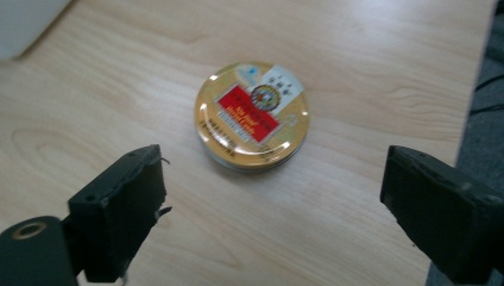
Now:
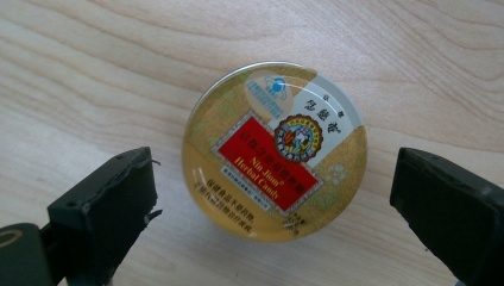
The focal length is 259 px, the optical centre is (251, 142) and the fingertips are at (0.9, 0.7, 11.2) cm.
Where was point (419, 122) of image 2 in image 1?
[351, 115]
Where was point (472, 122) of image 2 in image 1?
[387, 116]
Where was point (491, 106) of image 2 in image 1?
[397, 107]
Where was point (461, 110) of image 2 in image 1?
[378, 109]
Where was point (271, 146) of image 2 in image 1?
[249, 101]
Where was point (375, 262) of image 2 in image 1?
[348, 231]
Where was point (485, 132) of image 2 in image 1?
[400, 123]
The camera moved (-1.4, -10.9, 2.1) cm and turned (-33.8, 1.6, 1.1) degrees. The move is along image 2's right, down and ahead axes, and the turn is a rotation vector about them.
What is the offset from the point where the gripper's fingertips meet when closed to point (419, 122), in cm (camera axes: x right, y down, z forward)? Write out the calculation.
In image 1: (351, 115)
Lens distortion: small
Without the rotation = (351, 115) rotated by (33.8, -1.6, -1.1) degrees = (368, -75)
Parallax in y = -75 - 122 = -197 px
Pixels from centre = -75 - 142 = -217 px
Depth = (focal length · move down - pixels from centre · move ahead) / parallax = (259 · (-10.9) - (-217) · 2.1) / (-197) = (-2823.1 - (-455.7)) / (-197) = -2367.4 / (-197) = 12.0 cm
Right of the camera = (x - centre x) · depth / focal length = (419 - 251) · 12.0 / 259 = 7.8 cm
Down from the camera = (y - centre y) · depth / focal length = (122 - 142) · 12.0 / 259 = -0.9 cm
Offset = (right, down, depth) - fingertips = (7.8, -0.9, 12.0) - (0.9, 0.7, 11.2) = (6.9, -1.6, 0.8) cm
Would the fingertips close on that exact spot? no
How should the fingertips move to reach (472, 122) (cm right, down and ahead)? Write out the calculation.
In image 1: (387, 116)
Lens distortion: small
Without the rotation = (387, 116) rotated by (33.8, -1.6, -1.1) degrees = (413, -73)
Parallax in y = -73 - 122 = -195 px
Pixels from centre = -73 - 142 = -215 px
Depth = (focal length · move down - pixels from centre · move ahead) / parallax = (259 · (-10.9) - (-215) · 2.1) / (-195) = (-2823.1 - (-451.5)) / (-195) = -2371.6 / (-195) = 12.2 cm
Right of the camera = (x - centre x) · depth / focal length = (472 - 251) · 12.2 / 259 = 10.4 cm
Down from the camera = (y - centre y) · depth / focal length = (122 - 142) · 12.2 / 259 = -0.9 cm
Offset = (right, down, depth) - fingertips = (10.4, -0.9, 12.2) - (0.9, 0.7, 11.2) = (9.5, -1.6, 1.0) cm
Would the fingertips close on that exact spot? no
